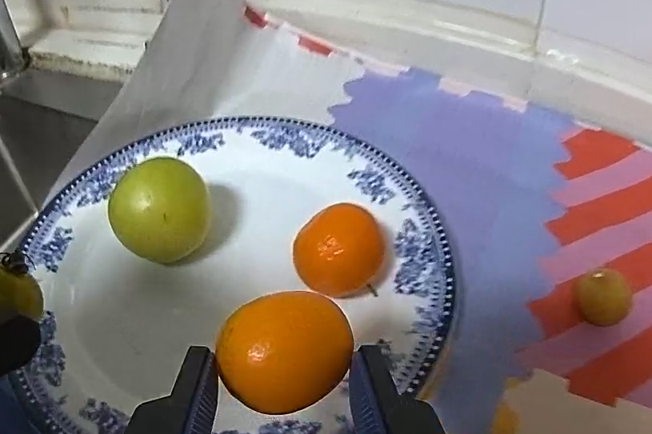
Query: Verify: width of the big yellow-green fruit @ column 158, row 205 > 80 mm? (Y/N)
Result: N
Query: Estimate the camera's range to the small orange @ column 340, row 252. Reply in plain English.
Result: The camera sees the small orange @ column 340, row 252 at a depth of 200 mm.
